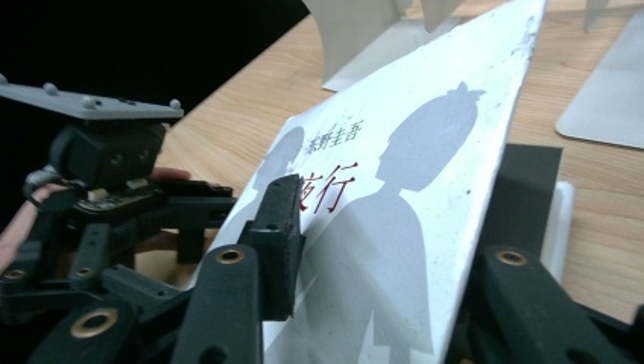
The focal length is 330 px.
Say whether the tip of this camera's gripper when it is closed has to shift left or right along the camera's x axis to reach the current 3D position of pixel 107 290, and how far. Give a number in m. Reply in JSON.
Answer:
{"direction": "left", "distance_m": 0.098}

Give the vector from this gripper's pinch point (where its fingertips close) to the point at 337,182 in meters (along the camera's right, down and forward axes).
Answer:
(-0.002, -0.006, 0.025)

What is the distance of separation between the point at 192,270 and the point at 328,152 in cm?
16.3

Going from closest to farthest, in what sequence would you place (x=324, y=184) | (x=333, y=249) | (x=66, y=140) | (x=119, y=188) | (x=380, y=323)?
(x=380, y=323)
(x=333, y=249)
(x=324, y=184)
(x=66, y=140)
(x=119, y=188)

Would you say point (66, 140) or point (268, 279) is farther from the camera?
point (66, 140)

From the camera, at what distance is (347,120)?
17.1 centimetres

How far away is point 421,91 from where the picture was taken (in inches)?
4.68

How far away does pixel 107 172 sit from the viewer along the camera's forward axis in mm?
184

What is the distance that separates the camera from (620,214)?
0.479 feet

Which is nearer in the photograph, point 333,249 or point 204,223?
point 333,249

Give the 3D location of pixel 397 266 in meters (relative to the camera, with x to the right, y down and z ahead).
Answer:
(0.018, 0.020, 0.078)

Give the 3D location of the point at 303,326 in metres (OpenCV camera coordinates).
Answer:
(-0.005, 0.040, 0.091)

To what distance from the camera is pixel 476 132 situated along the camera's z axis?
0.082 m

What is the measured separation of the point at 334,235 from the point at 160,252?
0.246 m

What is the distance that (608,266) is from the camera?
0.136 m

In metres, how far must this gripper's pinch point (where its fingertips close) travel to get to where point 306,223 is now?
0.033

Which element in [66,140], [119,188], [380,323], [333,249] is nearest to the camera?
[380,323]

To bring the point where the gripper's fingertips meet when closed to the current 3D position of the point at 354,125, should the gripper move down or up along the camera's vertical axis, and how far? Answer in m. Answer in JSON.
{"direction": "up", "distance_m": 0.035}

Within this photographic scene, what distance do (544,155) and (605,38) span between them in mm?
123

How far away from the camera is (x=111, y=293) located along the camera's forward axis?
135 mm

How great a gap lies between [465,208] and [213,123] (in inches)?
16.27

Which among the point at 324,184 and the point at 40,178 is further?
the point at 40,178

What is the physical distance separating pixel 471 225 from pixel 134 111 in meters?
0.191

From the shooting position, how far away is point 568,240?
0.488 feet

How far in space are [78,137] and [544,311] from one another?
0.684ft

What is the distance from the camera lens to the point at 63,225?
0.166 m

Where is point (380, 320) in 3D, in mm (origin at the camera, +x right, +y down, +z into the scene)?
(13, 31, 74)
